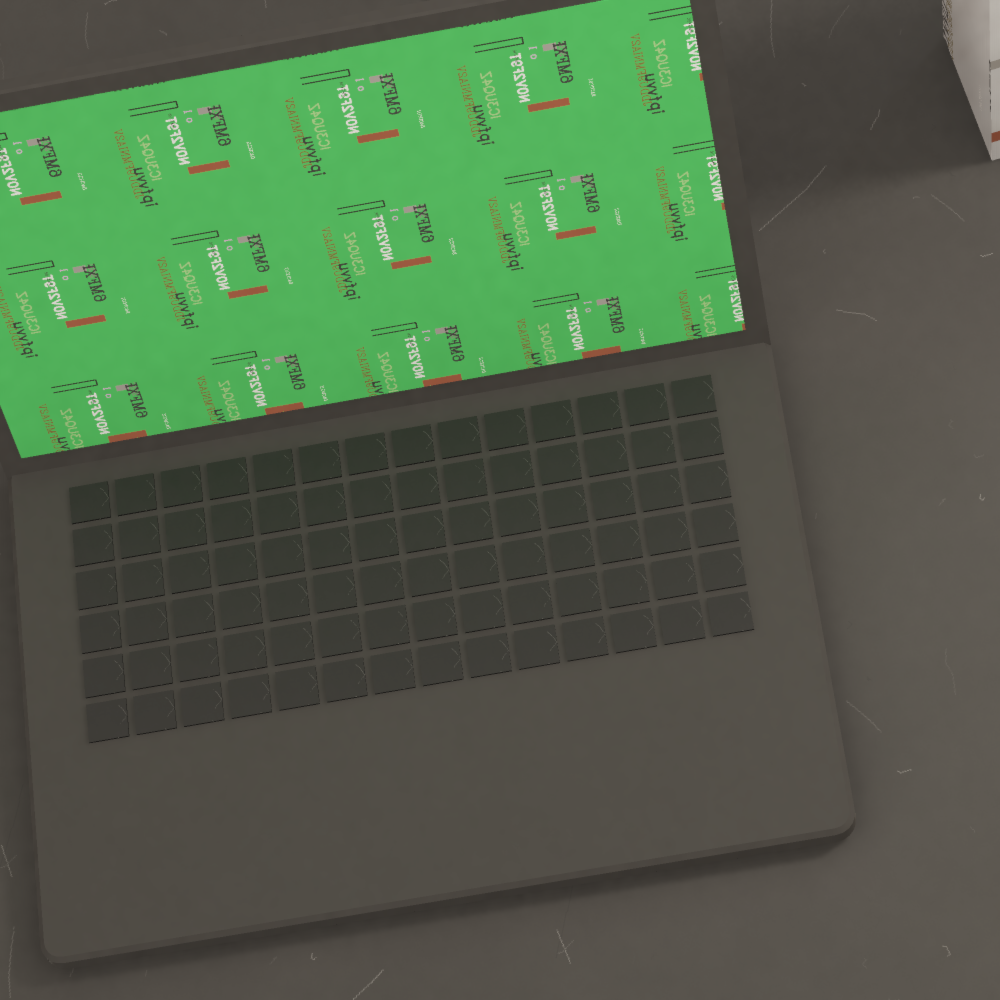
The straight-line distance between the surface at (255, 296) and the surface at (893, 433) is 26 cm.
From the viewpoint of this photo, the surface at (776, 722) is 128 cm away.
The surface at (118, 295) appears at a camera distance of 131 cm.
